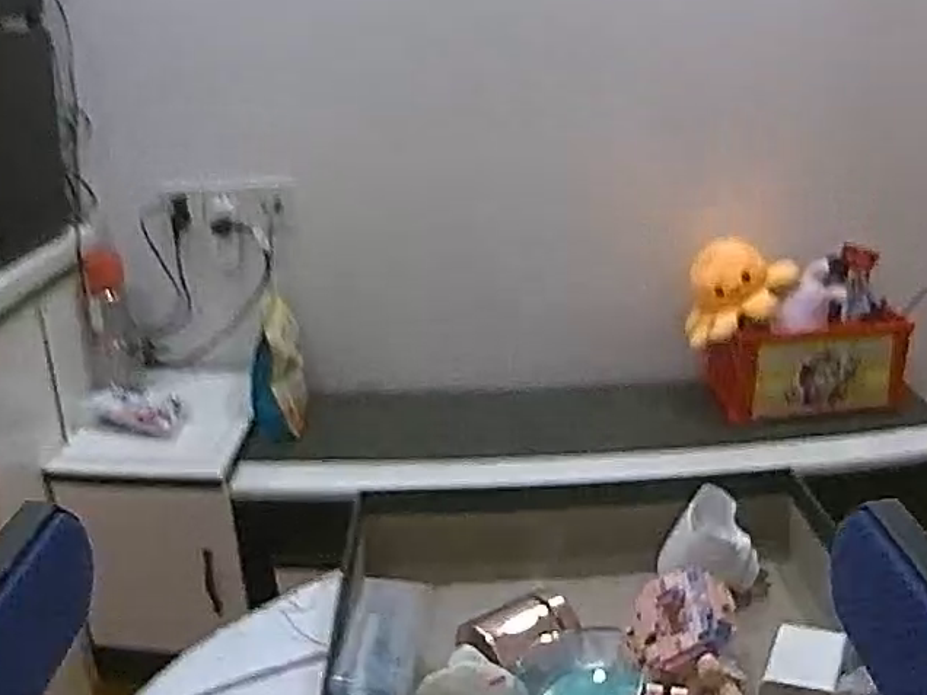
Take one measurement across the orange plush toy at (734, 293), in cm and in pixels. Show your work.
True size ≈ 14.4 cm
Edges: (691, 291), (780, 296)
Size in pixels = sqrt((780 - 691)^2 + (296 - 291)^2) = 89 px
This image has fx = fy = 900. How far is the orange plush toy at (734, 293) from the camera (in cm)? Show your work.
Distance from the camera = focal length * true size / size in pixels = 900 * 14.4 / 89 = 145.6 cm
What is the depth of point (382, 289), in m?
1.538
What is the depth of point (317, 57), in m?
1.451
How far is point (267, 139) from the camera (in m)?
1.481
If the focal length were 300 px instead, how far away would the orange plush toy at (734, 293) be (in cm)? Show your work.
Distance from the camera = focal length * true size / size in pixels = 300 * 14.4 / 89 = 48.5 cm
